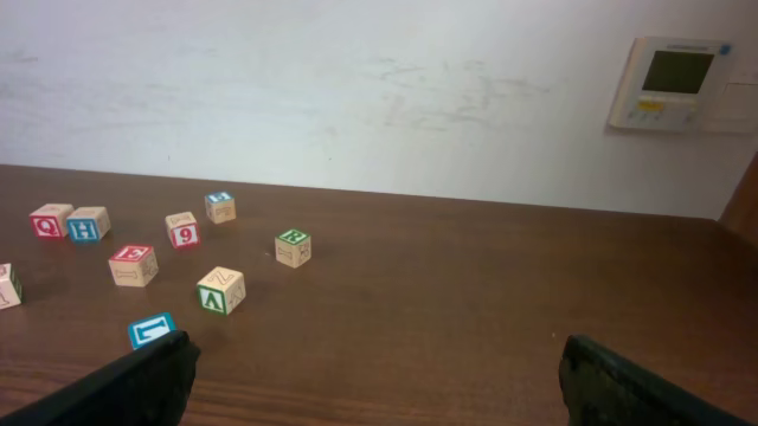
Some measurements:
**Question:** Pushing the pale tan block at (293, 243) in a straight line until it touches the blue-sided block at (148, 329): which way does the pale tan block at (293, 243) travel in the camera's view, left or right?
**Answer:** left

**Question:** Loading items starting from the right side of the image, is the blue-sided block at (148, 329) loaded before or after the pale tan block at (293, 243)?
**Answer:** after

